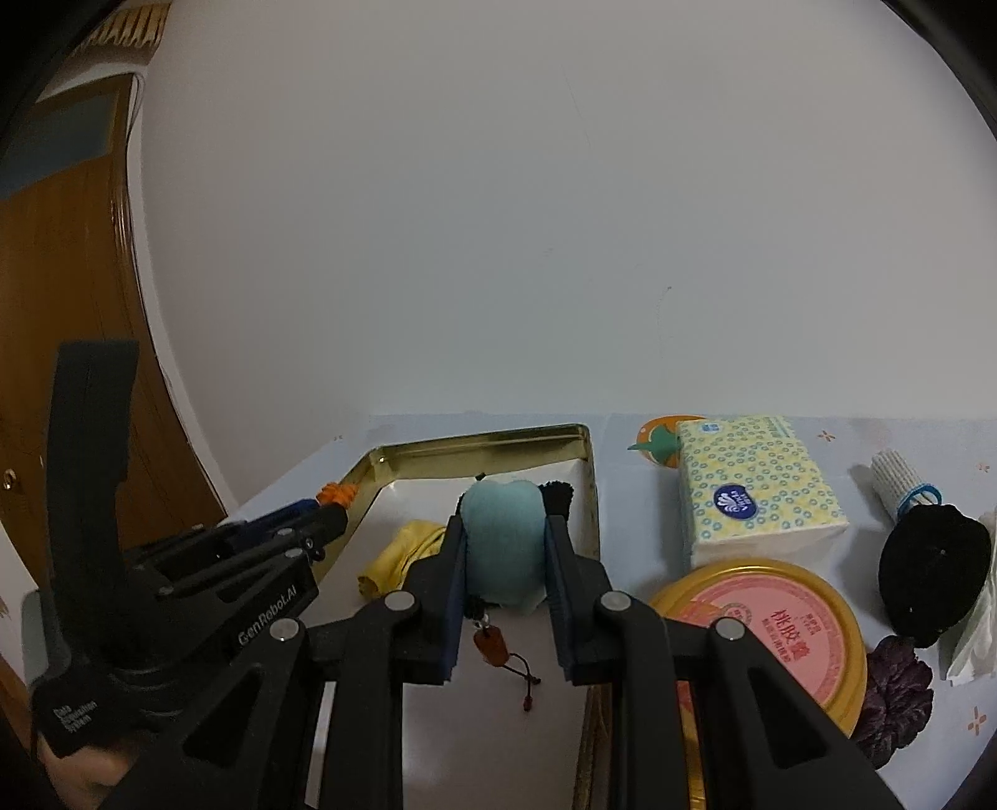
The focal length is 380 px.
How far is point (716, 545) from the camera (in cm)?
15.2
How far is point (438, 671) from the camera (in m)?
0.063
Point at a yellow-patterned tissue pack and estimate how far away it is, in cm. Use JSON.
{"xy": [754, 499], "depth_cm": 16.2}
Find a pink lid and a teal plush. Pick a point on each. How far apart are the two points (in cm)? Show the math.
Pink lid: pixel (767, 630), depth ≈ 9.9 cm
Teal plush: pixel (502, 536), depth ≈ 11.2 cm
Difference in the image plane ≈ 10.5 cm
Depth difference = 11.2 - 9.9 = 1.3 cm
Straight-line distance = sqrt(difference in the image plane^2 + depth difference^2) = sqrt(10.5^2 + 1.3^2) = 10.6 cm
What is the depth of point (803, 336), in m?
0.265
